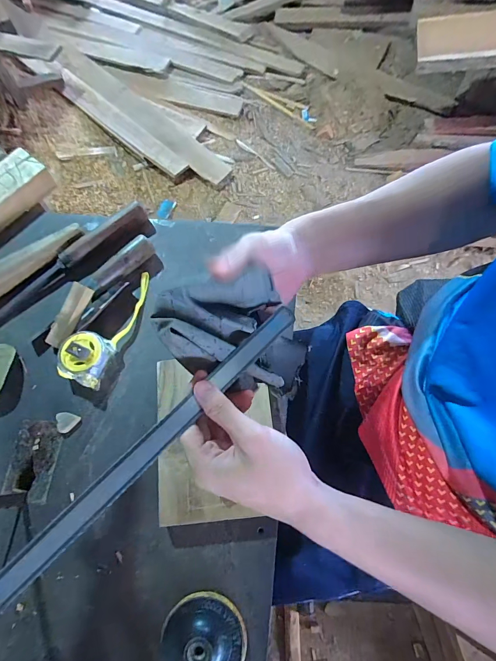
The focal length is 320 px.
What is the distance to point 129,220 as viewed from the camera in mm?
548

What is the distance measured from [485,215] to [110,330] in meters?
0.478

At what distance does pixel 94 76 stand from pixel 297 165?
117.6 cm

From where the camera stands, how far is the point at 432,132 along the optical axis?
159.9cm

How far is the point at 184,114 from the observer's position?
182.4 cm

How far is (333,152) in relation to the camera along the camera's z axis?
1706 millimetres

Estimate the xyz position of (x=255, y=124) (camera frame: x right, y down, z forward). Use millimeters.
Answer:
(46, -1011, 1828)

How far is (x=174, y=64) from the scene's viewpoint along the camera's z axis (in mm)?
1955

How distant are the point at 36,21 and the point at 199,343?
107.20 inches

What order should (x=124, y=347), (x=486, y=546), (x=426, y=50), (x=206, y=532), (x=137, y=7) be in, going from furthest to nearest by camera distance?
(x=137, y=7) → (x=426, y=50) → (x=124, y=347) → (x=206, y=532) → (x=486, y=546)

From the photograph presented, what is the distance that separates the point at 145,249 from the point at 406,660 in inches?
50.32

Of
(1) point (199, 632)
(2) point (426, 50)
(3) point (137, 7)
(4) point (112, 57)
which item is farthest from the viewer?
(3) point (137, 7)

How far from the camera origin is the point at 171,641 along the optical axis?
1.003 ft

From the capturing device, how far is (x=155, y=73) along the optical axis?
1.947 m

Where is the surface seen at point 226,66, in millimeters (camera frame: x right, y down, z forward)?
(-106, -1369, 1974)

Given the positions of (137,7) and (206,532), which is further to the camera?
(137,7)

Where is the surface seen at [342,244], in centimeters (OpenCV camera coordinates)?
(9.9, -8.4, 35.1)

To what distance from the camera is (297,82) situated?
1.915 meters

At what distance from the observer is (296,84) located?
1910 mm

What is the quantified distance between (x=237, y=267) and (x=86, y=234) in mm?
370

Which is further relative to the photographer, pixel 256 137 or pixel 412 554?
pixel 256 137

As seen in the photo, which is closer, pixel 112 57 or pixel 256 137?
pixel 256 137

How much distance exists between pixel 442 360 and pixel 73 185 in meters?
1.863
